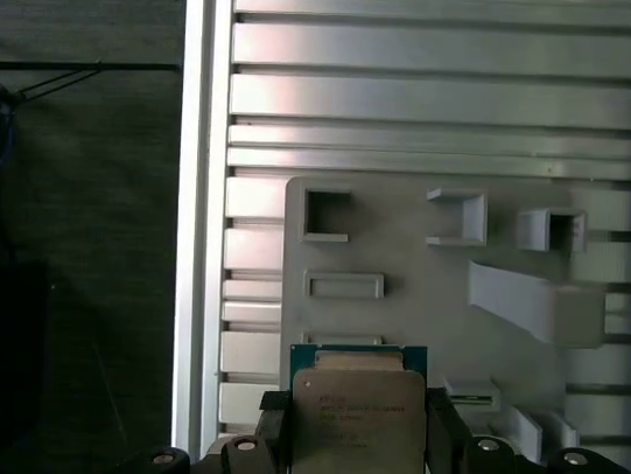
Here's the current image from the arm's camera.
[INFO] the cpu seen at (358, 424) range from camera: 148 millimetres
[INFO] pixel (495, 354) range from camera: 349 millimetres
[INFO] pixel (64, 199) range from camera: 1233 millimetres
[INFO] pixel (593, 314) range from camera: 208 millimetres
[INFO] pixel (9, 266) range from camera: 1104 millimetres
